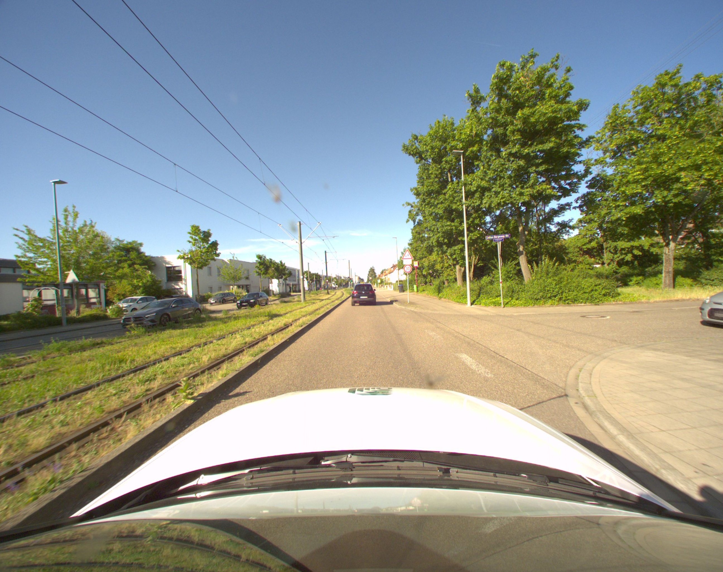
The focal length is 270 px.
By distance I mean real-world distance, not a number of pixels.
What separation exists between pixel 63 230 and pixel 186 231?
666 centimetres

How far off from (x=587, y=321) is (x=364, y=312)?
943cm

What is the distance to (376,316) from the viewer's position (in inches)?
506

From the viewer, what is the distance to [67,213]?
17580 millimetres

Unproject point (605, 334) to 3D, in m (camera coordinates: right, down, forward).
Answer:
(6.39, 1.31, 7.22)

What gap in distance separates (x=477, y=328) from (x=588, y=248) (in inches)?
1780

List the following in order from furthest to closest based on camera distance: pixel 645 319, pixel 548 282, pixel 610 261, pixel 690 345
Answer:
pixel 610 261 → pixel 548 282 → pixel 645 319 → pixel 690 345

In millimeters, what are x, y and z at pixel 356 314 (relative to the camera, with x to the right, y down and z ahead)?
(-561, 1545, 14313)

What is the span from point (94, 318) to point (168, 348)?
54.4 feet

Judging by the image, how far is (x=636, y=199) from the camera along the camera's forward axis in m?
13.8

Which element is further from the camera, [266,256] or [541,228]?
[266,256]

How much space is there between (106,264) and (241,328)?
16536 mm

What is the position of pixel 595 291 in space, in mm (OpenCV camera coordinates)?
(11779, 343, 13893)

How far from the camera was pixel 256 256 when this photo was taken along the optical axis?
37.1 meters

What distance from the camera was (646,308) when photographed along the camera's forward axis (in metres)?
11.8

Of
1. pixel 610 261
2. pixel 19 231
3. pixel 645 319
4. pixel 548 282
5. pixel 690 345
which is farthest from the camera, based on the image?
pixel 610 261

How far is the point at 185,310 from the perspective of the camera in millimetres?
15562

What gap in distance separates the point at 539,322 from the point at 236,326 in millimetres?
11287

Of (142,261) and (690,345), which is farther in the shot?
(142,261)

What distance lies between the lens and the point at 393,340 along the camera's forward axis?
7523 mm

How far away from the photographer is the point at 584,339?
6.69 m

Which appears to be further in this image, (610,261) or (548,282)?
(610,261)

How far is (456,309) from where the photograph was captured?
14.3m
